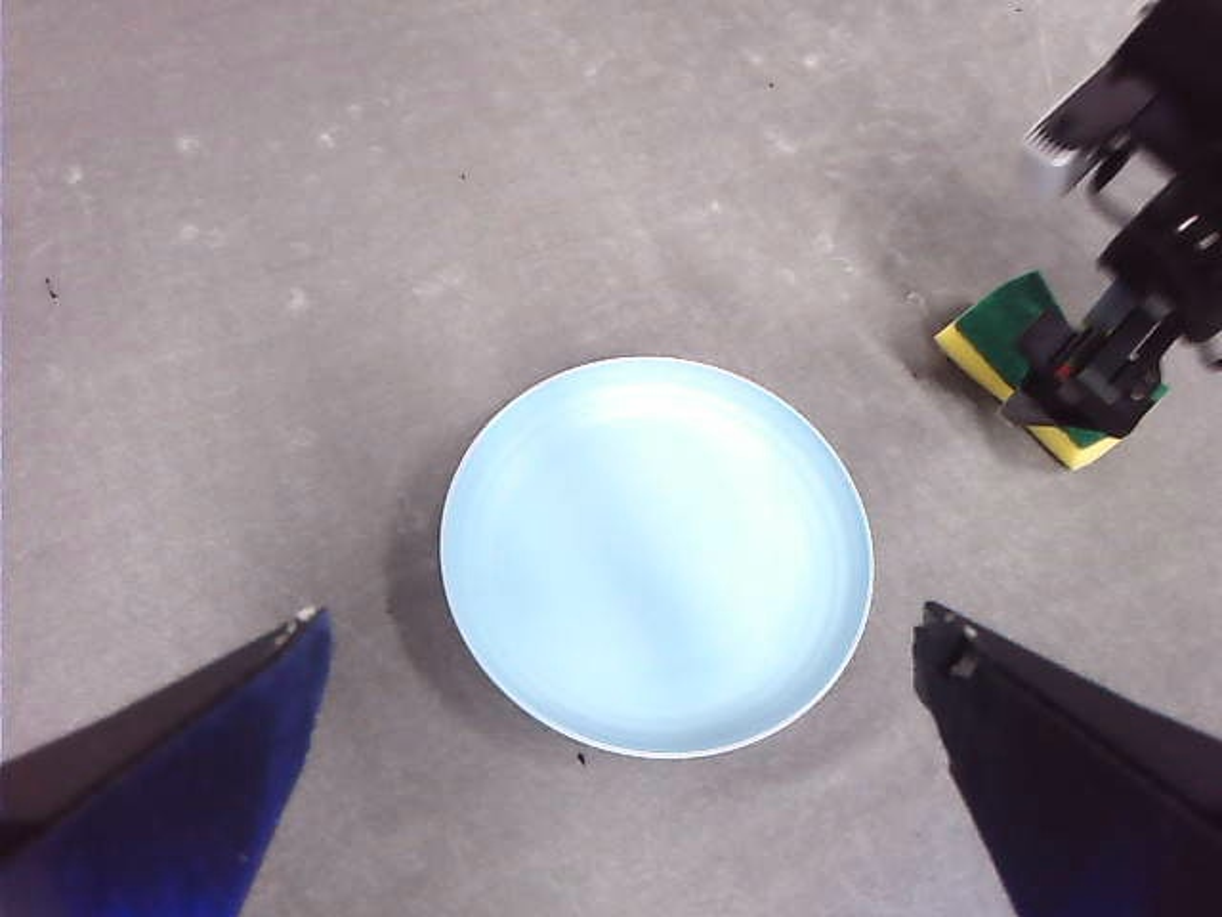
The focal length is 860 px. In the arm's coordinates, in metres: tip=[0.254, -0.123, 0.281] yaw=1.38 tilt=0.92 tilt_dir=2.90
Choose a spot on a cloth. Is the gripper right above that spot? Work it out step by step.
Cloth: pixel (1009, 335)
Where the gripper would land: (589, 892)
Offset right in the picture: about 0.220 m
Offset up in the picture: about 0.267 m
Picture right, in the arm's axes = (cos(yaw), sin(yaw)) = (cos(1.38), sin(1.38)) = (0.190, 0.982)
Picture up, in the arm's axes = (-sin(yaw), cos(yaw)) = (-0.982, 0.190)
Move = offset right * picture right + offset up * picture up = 0.220 * (0.190, 0.982) + 0.267 * (-0.982, 0.190) = (-0.220, 0.267) m
Goal = tip + move = (0.254, -0.123) + (-0.220, 0.267) = (0.034, 0.144) m
Length of the move = sqrt((-0.220)^2 + 0.267^2) = 0.346 m
Lined up (within 0.02 m)? 0.346 >= 0.02, so no
